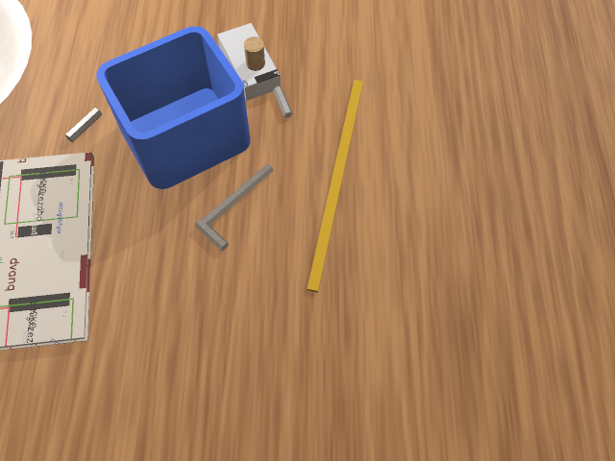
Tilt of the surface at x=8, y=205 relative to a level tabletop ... 0°
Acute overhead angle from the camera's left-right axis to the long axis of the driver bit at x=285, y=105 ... 70°
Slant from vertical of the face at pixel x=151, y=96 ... 0°
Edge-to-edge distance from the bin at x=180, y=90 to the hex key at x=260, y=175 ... 25 mm
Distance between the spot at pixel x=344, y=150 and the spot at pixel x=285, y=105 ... 69 mm
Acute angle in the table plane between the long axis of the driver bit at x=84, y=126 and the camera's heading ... 35°
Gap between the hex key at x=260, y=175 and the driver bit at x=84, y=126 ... 139 mm
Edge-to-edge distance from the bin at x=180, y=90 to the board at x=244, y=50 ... 16 mm
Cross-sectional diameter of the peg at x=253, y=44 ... 17 mm
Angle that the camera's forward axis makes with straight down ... 25°
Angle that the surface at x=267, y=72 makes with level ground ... 2°
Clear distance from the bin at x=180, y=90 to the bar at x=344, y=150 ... 78 mm
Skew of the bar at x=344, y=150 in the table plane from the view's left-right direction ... 78°
